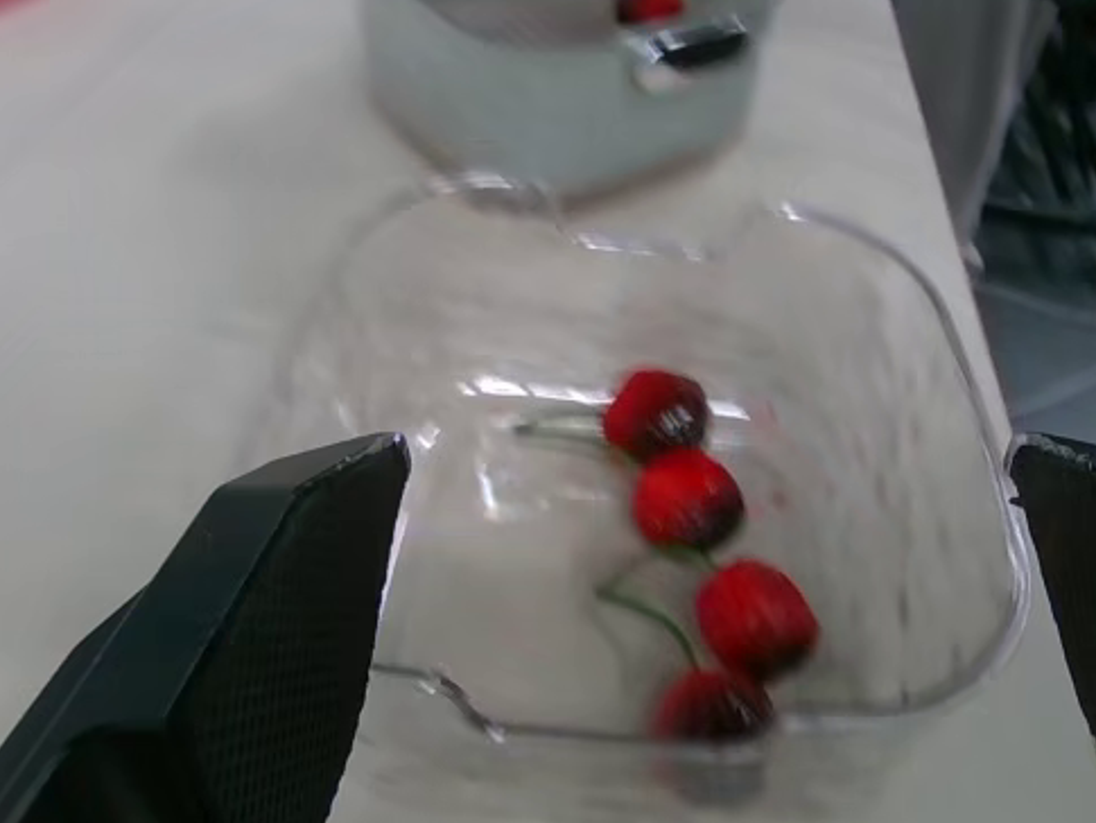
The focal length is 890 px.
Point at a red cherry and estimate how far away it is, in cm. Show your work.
Position in the image: (755, 618)
Edges: (721, 569), (788, 670)
Size in the image = √((788 - 721)² + (670 - 569)²) = 121 px
True size ≈ 3.0 cm
Depth = focal length × true size / size in the image = 890 × 3.0 / 121 = 22.1 cm
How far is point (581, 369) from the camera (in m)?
0.304
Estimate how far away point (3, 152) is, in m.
0.361
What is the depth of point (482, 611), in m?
0.237
